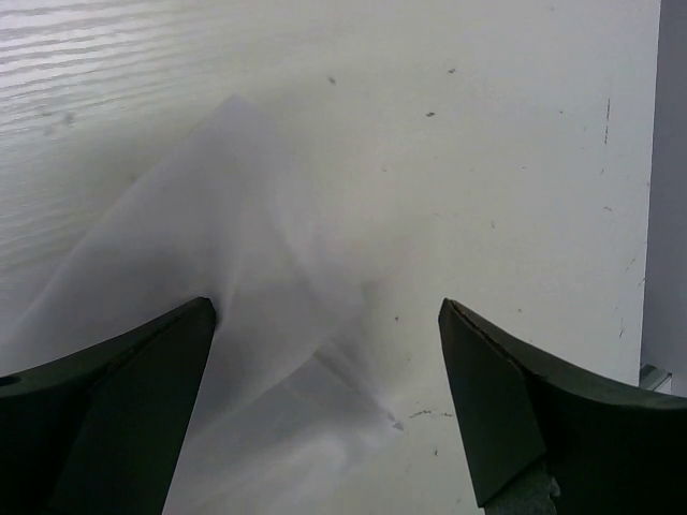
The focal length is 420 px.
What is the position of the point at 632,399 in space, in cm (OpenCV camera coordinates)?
(4.6, 2.2, 6.6)

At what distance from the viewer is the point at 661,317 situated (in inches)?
14.83

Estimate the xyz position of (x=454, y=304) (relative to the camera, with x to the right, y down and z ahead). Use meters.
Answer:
(0.037, 0.013, 0.141)

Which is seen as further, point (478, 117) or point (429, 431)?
point (429, 431)

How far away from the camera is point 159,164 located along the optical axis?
5.46 inches

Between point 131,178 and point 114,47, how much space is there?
0.039m

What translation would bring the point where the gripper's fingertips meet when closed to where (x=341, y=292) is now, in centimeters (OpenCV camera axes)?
(0.5, -0.4, 3.9)

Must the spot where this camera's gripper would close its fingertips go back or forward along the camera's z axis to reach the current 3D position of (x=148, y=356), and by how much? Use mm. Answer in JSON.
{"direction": "back", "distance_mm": 49}

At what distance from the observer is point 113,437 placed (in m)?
0.086

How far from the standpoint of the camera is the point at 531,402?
8.0 centimetres

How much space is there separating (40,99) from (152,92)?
0.100 feet

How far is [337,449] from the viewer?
0.211m

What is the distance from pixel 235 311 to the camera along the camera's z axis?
0.165m

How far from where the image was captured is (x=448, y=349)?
141 mm

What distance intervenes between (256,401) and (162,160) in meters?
0.105

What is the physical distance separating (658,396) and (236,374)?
0.470ft

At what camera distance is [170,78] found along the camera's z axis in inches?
5.27

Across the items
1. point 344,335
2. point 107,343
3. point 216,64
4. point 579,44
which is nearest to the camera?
point 107,343

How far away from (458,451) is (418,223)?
0.513 feet

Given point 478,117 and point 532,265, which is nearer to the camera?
point 478,117

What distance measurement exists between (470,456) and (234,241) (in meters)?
0.107

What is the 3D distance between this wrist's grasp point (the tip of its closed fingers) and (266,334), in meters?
0.038

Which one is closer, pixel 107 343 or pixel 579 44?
pixel 107 343

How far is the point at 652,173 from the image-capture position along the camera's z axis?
31.8cm

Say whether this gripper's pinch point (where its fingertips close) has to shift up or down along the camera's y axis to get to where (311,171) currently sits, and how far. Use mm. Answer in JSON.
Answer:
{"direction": "up", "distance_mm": 53}

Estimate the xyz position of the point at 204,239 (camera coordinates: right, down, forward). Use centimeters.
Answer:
(-5.1, -0.9, 15.2)

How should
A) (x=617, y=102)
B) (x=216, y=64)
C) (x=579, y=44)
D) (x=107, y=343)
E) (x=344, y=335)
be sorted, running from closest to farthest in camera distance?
1. (x=107, y=343)
2. (x=216, y=64)
3. (x=344, y=335)
4. (x=579, y=44)
5. (x=617, y=102)
